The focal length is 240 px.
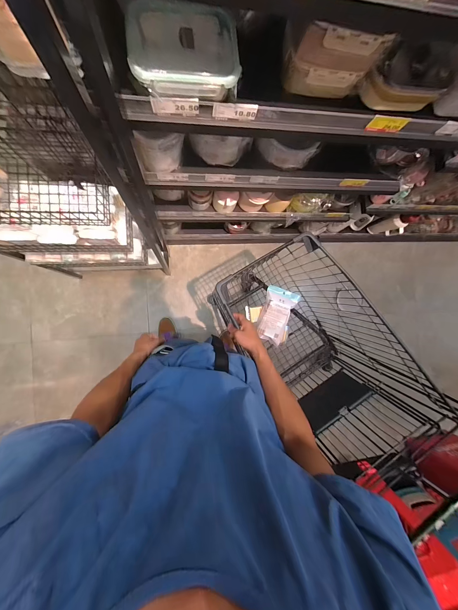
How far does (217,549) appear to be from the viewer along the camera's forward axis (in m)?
0.183

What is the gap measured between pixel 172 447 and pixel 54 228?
0.597 meters

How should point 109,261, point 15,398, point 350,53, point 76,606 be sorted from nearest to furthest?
1. point 76,606
2. point 350,53
3. point 109,261
4. point 15,398

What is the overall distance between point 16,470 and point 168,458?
0.152 meters

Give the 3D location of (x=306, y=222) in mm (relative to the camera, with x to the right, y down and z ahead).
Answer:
(406, -434, 1243)

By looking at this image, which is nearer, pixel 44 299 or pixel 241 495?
pixel 241 495

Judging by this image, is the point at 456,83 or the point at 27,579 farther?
the point at 456,83

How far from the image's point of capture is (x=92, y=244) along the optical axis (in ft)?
2.200

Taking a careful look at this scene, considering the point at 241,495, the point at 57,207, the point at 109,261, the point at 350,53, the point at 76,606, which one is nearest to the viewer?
the point at 76,606

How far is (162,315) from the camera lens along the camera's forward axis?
4.356 feet

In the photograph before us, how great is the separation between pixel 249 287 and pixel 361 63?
0.686 metres

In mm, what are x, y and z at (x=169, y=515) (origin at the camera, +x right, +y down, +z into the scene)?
(-52, 185, 208)

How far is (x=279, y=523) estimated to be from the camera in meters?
0.221

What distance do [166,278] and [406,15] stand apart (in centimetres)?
119.6

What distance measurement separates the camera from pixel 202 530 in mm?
196

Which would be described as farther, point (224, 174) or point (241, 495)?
point (224, 174)

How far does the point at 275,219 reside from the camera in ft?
3.442

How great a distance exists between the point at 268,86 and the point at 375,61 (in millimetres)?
219

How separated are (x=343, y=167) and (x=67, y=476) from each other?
106.0 cm

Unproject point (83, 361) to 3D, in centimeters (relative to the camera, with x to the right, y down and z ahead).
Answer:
(-76.4, 29.8, 124.5)

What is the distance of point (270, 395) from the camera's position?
1.748 feet

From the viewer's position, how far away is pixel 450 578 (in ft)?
2.658

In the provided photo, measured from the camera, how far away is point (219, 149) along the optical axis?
0.654m
